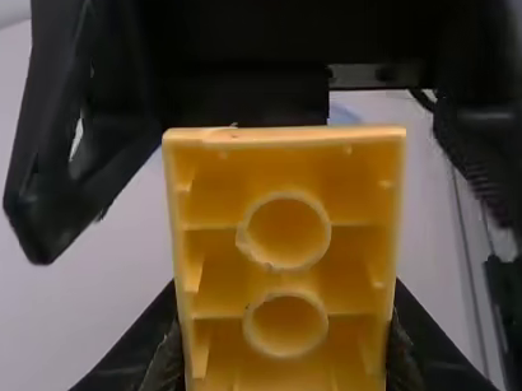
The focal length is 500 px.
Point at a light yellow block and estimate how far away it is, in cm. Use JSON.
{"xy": [284, 214], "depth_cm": 7.7}
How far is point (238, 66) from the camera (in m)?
0.146
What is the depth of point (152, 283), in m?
0.416
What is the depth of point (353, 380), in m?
0.081
